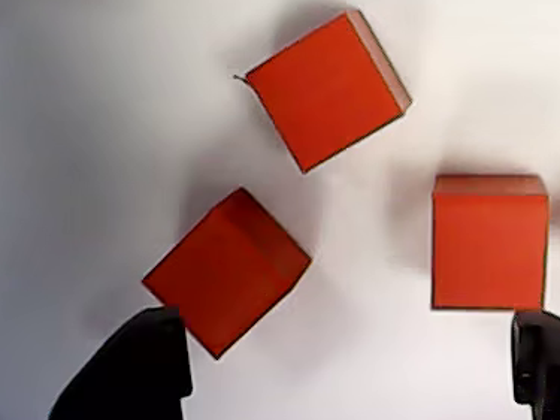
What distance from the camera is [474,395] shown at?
18.2 centimetres

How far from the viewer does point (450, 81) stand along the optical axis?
0.570 ft

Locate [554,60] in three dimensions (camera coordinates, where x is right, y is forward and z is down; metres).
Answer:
(0.059, 0.168, -0.032)

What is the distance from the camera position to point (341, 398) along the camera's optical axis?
0.188m

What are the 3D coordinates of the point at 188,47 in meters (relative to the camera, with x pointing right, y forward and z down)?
(-0.022, 0.185, -0.037)

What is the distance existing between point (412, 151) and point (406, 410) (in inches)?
2.37

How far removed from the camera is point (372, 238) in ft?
0.597

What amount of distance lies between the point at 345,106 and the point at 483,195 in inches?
1.22

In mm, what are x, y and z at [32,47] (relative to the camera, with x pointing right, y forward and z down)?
(-63, 190, -39)

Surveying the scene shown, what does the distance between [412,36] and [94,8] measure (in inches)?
3.01

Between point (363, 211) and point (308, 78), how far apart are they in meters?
0.038

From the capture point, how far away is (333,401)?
0.619 ft

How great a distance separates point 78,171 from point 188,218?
31 mm

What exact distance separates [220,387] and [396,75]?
0.085m

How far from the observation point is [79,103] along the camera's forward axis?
192 mm

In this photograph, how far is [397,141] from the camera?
17.8 cm

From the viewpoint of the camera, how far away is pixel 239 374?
0.629 ft

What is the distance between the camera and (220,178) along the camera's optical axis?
0.613ft
